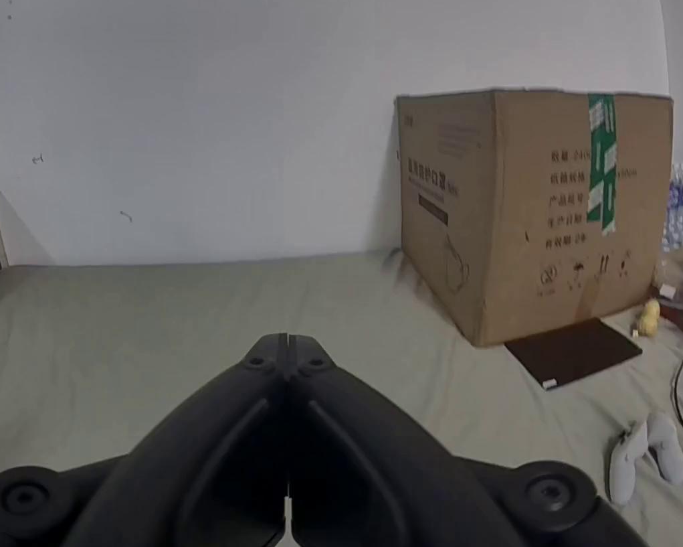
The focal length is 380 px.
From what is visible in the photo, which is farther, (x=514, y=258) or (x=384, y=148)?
(x=384, y=148)

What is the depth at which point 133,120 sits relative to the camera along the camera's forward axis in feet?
3.277

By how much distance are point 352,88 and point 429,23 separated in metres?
0.344

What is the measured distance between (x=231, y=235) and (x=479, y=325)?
0.814m

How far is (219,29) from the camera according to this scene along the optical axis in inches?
36.58

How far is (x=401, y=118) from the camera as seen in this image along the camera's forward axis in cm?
110.4

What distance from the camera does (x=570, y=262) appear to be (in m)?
0.707

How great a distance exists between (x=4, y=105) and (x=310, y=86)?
1.112m

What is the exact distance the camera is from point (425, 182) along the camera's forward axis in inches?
38.09

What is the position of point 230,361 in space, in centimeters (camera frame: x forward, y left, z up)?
(72.4, 21.1, -17.9)

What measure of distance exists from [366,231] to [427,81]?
534 millimetres

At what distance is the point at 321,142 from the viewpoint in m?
1.129

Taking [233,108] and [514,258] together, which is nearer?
[514,258]

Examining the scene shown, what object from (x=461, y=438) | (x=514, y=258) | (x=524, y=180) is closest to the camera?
(x=461, y=438)

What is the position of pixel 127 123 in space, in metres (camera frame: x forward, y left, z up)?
(0.999, 0.675, 0.451)

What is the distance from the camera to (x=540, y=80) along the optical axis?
1.152 meters

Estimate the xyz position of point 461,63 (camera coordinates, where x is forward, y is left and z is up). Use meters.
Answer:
(1.089, -0.422, 0.659)

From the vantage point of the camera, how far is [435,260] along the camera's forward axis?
0.966 metres

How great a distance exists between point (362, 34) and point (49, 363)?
4.007ft

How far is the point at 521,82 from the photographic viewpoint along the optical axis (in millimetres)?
1144

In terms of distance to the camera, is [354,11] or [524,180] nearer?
[524,180]

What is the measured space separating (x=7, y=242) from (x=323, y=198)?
1.231 metres

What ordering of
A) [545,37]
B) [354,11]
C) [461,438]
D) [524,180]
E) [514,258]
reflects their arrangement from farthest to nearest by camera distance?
[545,37] > [354,11] > [514,258] > [524,180] > [461,438]
